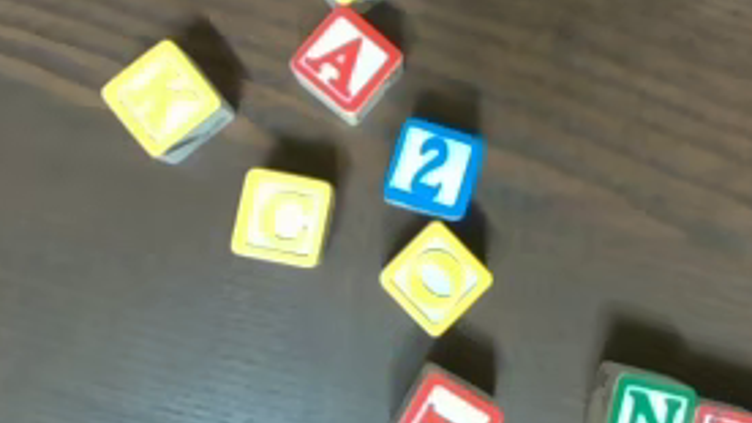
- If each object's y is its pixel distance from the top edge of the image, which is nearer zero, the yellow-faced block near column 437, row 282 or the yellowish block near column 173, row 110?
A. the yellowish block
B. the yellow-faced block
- A
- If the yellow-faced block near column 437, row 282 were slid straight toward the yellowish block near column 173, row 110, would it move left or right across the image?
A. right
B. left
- B
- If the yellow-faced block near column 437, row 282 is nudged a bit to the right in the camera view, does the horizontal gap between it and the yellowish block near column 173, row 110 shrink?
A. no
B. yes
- A
